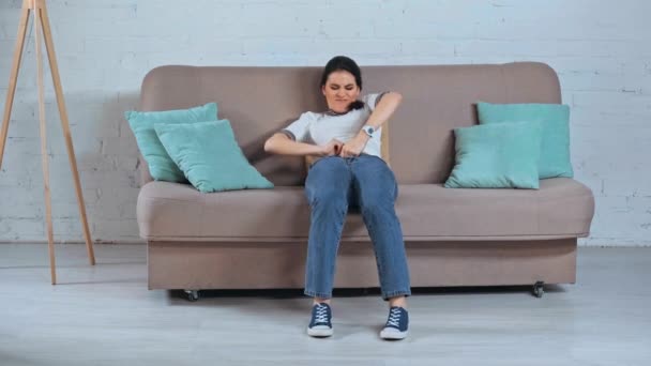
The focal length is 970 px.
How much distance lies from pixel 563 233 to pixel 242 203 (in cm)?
131

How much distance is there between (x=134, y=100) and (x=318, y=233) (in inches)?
75.4

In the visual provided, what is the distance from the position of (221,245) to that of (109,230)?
4.76 feet

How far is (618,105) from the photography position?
5184mm

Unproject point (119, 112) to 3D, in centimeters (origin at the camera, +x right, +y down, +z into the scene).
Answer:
(-108, -37, 512)

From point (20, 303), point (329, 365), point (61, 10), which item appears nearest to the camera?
point (329, 365)

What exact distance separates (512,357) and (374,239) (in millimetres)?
685

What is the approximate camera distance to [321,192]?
367 cm

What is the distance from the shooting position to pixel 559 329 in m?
3.62

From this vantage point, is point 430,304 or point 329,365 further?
point 430,304

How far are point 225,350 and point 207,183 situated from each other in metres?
0.88

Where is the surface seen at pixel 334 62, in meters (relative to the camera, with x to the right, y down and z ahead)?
(0.04, -0.51, 4.16)

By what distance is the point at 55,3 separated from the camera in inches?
199

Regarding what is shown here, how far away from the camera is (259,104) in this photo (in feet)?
14.8

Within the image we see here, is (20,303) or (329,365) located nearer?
(329,365)

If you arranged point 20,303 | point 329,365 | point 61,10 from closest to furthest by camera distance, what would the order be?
point 329,365
point 20,303
point 61,10

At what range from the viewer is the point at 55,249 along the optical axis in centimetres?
505

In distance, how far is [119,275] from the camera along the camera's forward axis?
14.6ft

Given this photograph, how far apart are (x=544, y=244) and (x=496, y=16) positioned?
1533 mm

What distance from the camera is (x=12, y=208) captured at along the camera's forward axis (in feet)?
17.0

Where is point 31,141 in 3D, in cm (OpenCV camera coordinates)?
(-155, -22, 515)

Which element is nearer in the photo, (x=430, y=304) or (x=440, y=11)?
(x=430, y=304)

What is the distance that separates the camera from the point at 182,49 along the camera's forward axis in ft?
16.7
